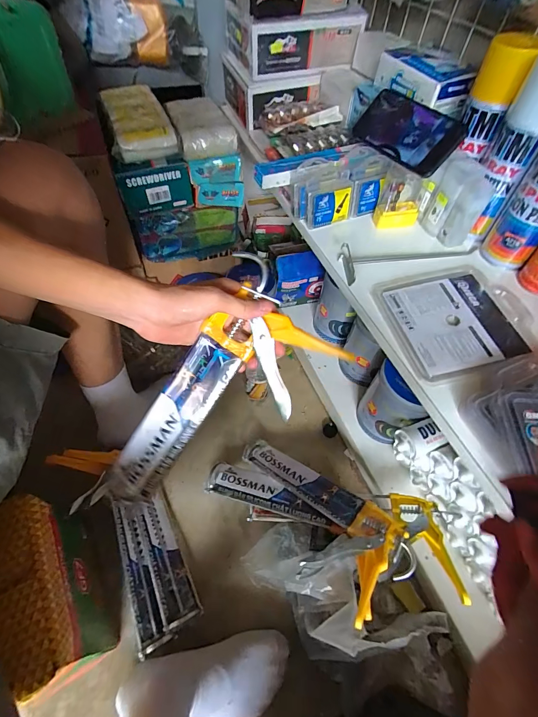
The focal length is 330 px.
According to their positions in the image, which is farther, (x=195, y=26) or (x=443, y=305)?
(x=195, y=26)

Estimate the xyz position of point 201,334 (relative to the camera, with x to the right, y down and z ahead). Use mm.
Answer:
(-75, -27, 363)

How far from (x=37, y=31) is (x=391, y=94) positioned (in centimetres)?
52.4

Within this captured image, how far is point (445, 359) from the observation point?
381mm

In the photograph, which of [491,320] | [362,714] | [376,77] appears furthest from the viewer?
[376,77]

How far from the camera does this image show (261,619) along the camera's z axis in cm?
51.3

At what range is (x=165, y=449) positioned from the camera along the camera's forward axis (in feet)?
1.299

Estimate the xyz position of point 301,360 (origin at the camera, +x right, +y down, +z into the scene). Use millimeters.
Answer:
(79, 4, 800)

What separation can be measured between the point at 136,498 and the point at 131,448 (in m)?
0.064

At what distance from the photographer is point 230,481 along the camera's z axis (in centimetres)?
60.2

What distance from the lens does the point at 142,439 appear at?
0.398 m

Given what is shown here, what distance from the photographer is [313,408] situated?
735 millimetres

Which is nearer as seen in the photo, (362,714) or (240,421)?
(362,714)

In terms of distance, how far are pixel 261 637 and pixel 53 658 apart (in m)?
0.285

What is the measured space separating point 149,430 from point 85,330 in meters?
0.191

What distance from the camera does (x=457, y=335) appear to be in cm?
40.0

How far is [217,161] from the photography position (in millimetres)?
564

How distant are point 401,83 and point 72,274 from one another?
55.5cm

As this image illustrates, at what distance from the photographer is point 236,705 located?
0.441 metres

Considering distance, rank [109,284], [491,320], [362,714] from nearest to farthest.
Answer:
1. [109,284]
2. [491,320]
3. [362,714]

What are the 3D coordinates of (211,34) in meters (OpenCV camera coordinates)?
(-0.121, -0.682, 0.685)

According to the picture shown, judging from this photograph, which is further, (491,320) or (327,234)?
(327,234)

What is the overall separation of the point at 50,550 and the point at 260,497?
0.305 meters
